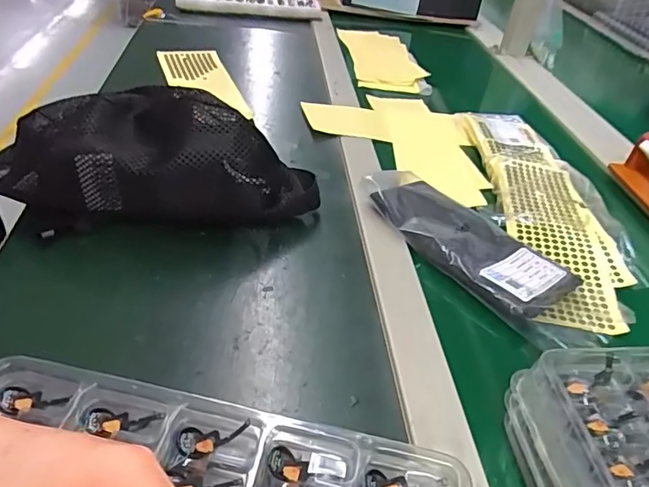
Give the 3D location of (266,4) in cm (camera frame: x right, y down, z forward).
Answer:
(-11.1, -45.6, 98.5)

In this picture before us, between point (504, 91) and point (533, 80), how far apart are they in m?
0.05

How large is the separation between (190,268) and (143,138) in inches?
4.56

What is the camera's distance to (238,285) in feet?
1.36

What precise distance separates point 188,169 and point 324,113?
0.33 metres

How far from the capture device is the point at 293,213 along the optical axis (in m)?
0.49

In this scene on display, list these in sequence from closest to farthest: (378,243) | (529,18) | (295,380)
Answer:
(295,380), (378,243), (529,18)

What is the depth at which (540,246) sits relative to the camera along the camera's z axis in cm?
49.7

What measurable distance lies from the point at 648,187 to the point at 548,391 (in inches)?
17.05

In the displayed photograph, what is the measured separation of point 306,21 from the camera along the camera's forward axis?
98.4cm

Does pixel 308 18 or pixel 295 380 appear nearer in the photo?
pixel 295 380

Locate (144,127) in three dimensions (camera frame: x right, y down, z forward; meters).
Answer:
(-0.153, -0.099, 0.440)

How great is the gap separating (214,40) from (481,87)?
0.52 metres

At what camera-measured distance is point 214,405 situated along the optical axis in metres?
0.28

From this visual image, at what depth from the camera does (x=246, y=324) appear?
38.1 cm

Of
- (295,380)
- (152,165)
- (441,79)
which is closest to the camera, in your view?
(295,380)

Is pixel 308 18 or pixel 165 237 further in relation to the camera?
pixel 308 18

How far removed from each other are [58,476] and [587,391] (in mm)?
278

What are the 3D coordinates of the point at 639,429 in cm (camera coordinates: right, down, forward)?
(17.3, 10.2, 28.4)

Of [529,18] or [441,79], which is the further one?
[441,79]

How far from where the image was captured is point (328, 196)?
0.51 m

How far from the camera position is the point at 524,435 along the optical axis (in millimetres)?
318

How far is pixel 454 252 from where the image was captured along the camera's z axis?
1.484ft
